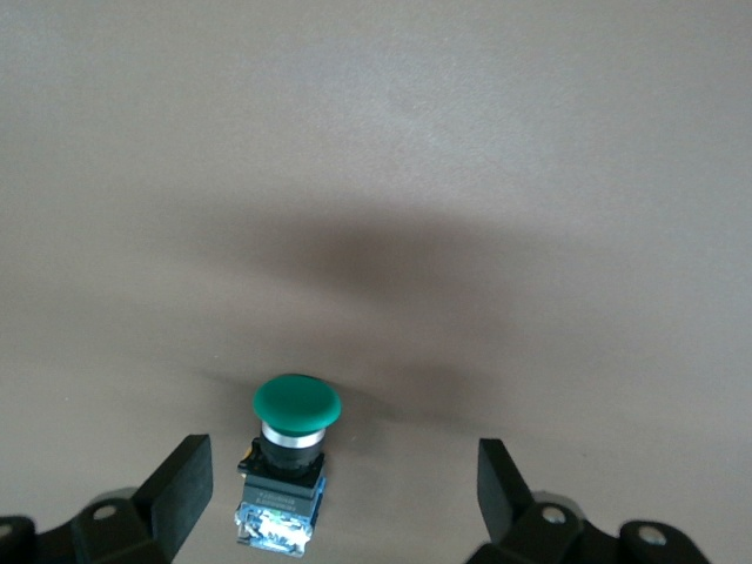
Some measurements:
gripper has to go left to reach the button at (294, 423)?
=> Yes.
Would the hand remain short of the button at (294, 423) following a 4.9 cm forward move along its axis?
=> No.
